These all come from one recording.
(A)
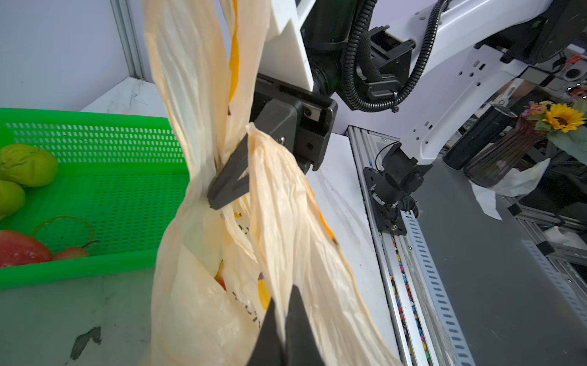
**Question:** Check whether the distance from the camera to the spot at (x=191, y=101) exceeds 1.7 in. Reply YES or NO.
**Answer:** YES

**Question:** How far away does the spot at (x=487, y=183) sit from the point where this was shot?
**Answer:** 28.5 in

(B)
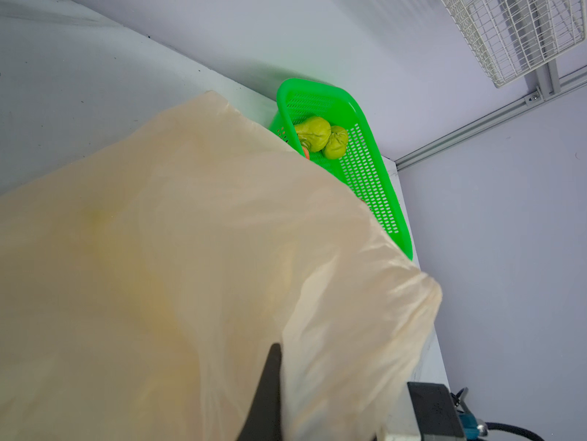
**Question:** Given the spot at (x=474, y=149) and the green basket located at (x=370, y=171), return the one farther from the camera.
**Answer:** The spot at (x=474, y=149)

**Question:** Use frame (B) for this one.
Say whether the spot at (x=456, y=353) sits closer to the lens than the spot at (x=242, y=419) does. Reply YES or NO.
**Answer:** NO

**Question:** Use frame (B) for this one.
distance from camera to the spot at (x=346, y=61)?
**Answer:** 18.8 in

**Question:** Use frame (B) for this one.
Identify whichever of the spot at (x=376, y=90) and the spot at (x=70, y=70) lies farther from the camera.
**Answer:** The spot at (x=376, y=90)

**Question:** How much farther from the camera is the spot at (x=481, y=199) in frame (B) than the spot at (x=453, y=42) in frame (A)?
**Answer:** 19.2 in

